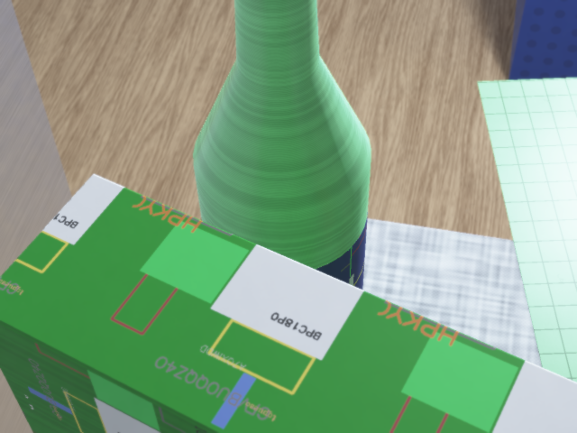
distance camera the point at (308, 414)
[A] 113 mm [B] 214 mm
B
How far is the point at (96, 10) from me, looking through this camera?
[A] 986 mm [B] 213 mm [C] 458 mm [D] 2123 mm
D
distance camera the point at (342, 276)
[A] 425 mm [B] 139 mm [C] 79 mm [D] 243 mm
A
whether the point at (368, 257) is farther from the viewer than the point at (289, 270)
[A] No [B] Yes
B
